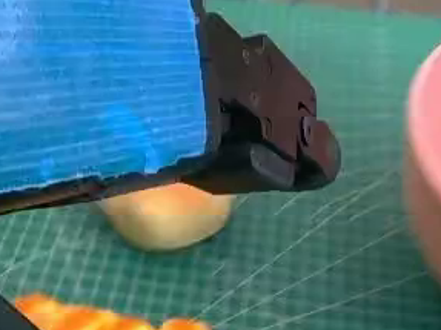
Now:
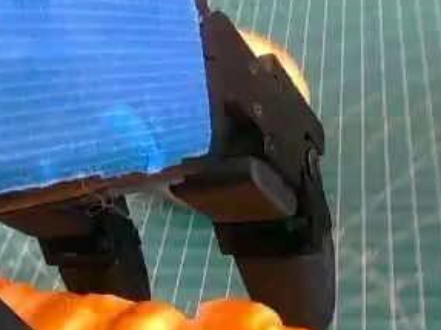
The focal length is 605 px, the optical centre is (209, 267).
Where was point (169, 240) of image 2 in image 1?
[125, 271]
